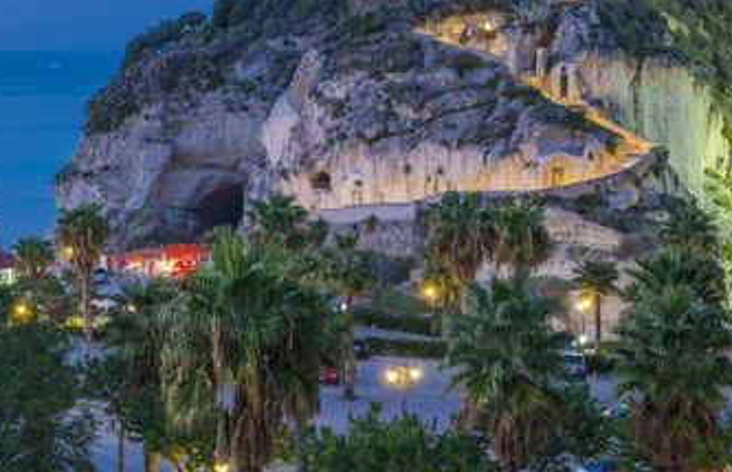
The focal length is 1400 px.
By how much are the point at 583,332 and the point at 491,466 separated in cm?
3818

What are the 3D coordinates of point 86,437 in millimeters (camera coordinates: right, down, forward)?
(-6938, 5035, 34652)

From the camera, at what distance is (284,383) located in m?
25.1

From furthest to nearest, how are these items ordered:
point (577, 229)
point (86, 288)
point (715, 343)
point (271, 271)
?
point (577, 229) > point (86, 288) > point (715, 343) > point (271, 271)

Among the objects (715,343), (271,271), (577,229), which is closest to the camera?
(271,271)

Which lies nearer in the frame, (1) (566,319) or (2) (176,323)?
(2) (176,323)

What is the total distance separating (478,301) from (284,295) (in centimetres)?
502

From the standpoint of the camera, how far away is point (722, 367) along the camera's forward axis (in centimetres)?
2900

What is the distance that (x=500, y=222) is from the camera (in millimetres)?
53345

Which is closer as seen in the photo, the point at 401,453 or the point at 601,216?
the point at 401,453

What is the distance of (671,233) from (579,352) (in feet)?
21.9

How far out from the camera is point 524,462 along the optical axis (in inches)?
1146

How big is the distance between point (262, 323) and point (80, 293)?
42802mm

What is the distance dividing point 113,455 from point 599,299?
81.0ft

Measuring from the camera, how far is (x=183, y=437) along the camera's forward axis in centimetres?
3213

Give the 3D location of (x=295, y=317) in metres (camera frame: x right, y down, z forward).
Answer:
(-1.25, 1.44, 24.87)

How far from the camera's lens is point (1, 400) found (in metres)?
32.0

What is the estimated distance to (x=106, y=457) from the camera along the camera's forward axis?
45.5 m

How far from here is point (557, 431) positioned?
2988 centimetres

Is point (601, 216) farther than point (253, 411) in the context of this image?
Yes

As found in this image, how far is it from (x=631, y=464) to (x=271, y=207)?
2524 centimetres

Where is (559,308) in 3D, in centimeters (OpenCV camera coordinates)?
(394, 148, 2907)

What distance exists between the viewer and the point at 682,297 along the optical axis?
1146 inches
